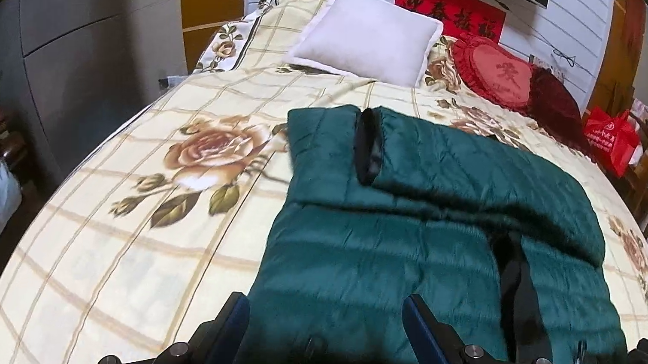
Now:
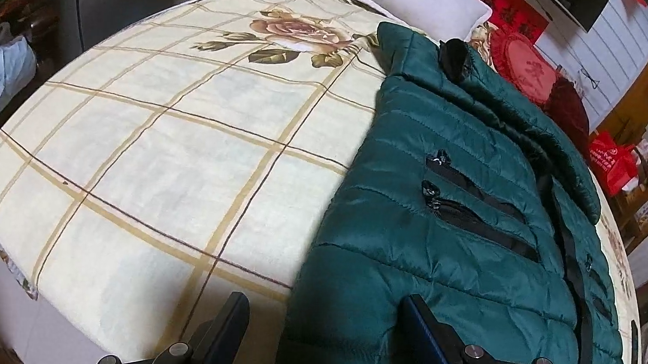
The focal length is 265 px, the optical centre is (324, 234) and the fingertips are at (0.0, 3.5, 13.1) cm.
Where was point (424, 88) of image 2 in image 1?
[325, 208]
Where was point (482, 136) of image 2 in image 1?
[403, 257]
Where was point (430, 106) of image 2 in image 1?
[322, 247]
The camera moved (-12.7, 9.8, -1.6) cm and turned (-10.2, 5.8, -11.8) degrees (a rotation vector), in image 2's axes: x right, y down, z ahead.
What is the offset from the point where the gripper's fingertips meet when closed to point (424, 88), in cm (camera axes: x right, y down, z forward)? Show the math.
Same point in image 1: (325, 208)
Lens distortion: too large to triangulate
Depth ≈ 25.1 cm
Right of the camera ≈ 11.3 cm
Down from the camera ≈ -16.6 cm
Offset = (right, down, depth) − fingertips = (11.3, -16.6, 25.1) − (0.0, 3.5, 13.1) = (11.3, -20.1, 12.0) cm
Between the fingers? no
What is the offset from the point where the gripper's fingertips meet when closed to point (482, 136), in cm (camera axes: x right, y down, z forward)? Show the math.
Same point in image 1: (403, 257)
Lens distortion: too large to triangulate
Depth ≈ 23.6 cm
Right of the camera ≈ 17.1 cm
Down from the camera ≈ -10.7 cm
Offset = (right, down, depth) − fingertips = (17.1, -10.7, 23.6) − (0.0, 3.5, 13.1) = (17.1, -14.2, 10.5) cm
Between the fingers? no
